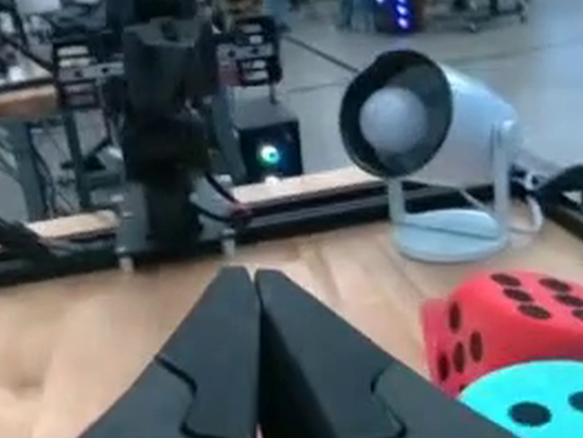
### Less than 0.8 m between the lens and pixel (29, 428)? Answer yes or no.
Yes.

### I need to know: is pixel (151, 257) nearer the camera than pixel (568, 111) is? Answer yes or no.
Yes.

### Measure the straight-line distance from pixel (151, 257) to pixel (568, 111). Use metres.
About 3.555 m.

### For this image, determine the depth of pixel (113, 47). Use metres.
About 0.555 m.

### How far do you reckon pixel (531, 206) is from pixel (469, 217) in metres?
About 0.060 m.

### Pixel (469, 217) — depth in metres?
About 0.714 m.

